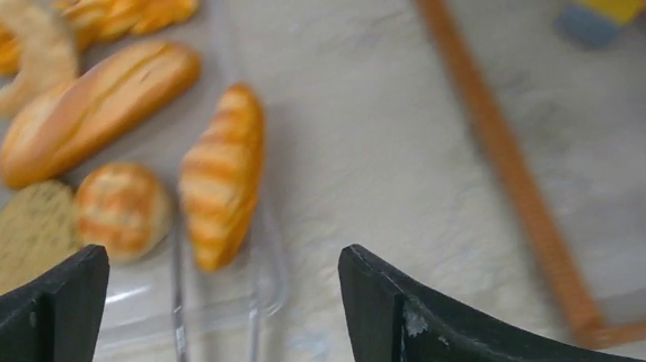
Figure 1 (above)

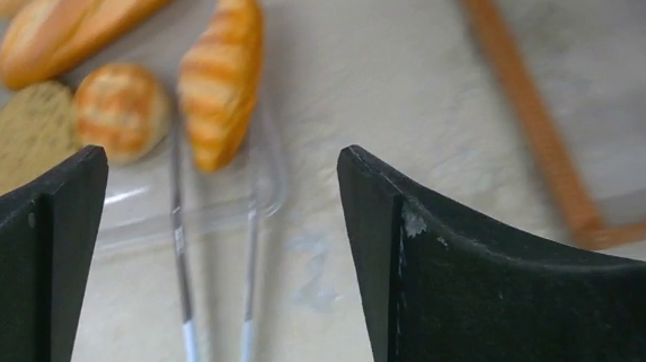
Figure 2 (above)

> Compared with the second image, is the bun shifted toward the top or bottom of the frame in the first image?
bottom
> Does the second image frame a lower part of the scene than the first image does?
yes
